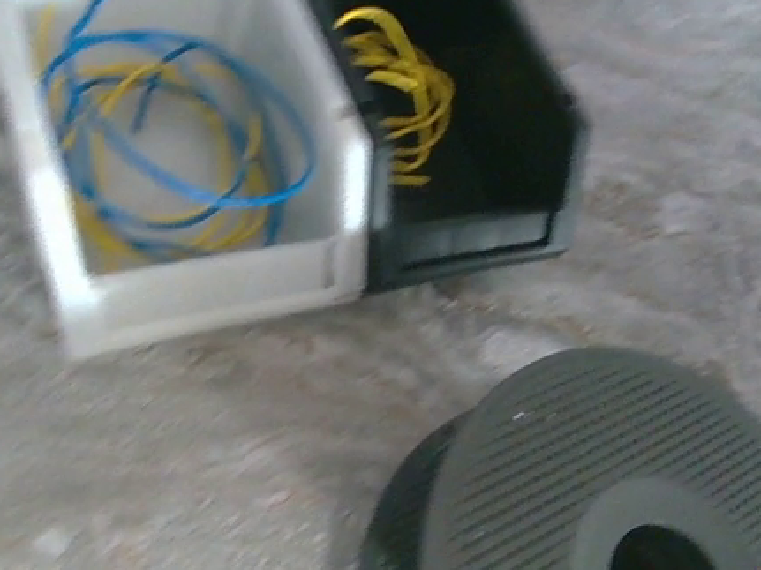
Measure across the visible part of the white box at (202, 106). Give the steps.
Real size ≈ 12.4 cm
Opposite edges: (15, 146), (340, 77)
Size in the image = √((340 − 15)² + (146 − 77)²) = 332 px
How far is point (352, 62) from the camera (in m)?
0.283
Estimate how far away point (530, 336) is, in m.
0.364
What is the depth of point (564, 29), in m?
0.486
